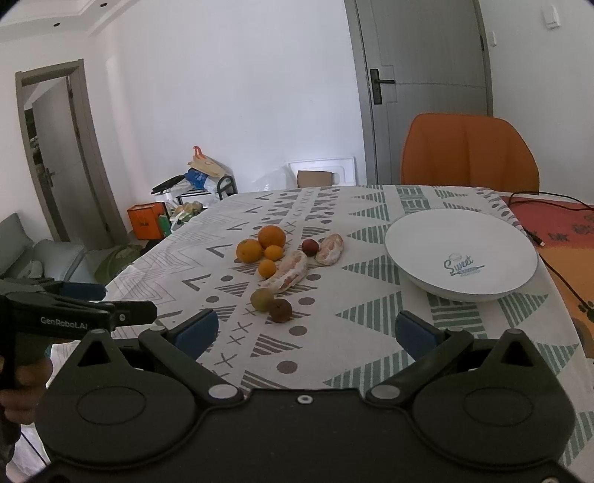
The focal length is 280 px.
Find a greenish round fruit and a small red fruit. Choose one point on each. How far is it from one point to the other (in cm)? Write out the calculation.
Greenish round fruit: at (263, 298), depth ≈ 30.6 cm
Small red fruit: at (310, 247), depth ≈ 39.6 cm
Offset across the image ≈ 7.9 cm
Depth offset = 39.6 − 30.6 = 9.0 cm
Straight-line distance = √(offset across the image² + depth offset²) = √(7.9² + 9.0²) = 12.0 cm
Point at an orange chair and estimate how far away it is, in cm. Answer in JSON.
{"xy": [470, 154], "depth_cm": 74.1}
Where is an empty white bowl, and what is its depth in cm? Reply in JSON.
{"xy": [427, 238], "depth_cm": 36.6}
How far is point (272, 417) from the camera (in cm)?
4.9
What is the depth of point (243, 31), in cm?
146.4
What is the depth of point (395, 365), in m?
0.219
